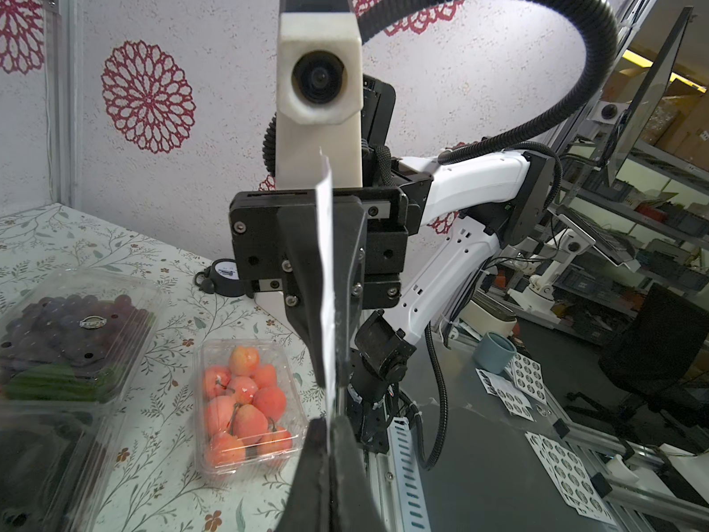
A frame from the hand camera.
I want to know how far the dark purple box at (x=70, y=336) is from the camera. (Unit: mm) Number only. 315
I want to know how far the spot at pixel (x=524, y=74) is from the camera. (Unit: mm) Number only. 612
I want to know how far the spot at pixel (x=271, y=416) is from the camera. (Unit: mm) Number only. 376
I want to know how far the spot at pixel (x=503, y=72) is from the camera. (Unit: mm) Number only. 610
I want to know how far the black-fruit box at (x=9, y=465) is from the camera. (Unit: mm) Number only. 221
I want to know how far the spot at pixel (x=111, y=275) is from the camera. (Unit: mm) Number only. 522
